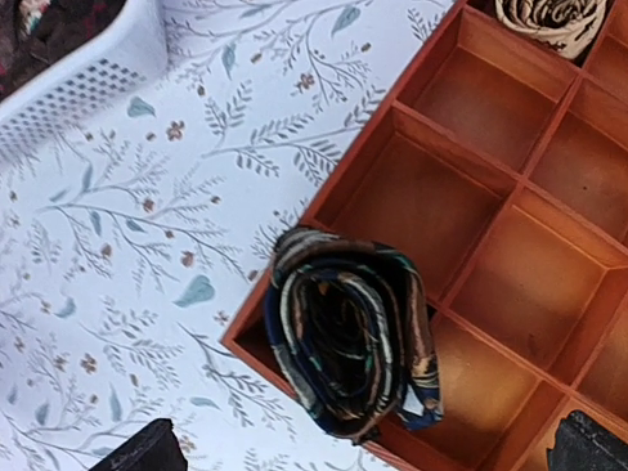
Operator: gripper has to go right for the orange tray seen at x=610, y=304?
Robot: yes
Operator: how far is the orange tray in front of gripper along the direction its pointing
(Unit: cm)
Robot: about 12.1 cm
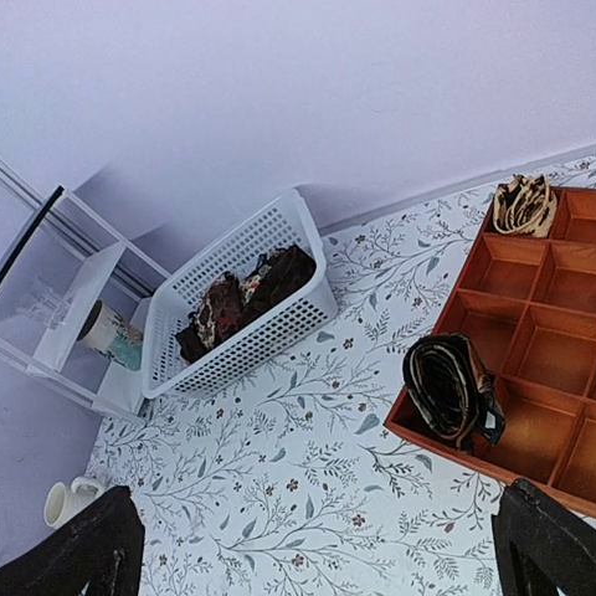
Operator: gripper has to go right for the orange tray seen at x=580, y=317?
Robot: yes
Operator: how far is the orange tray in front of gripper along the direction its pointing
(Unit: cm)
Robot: about 24.4 cm
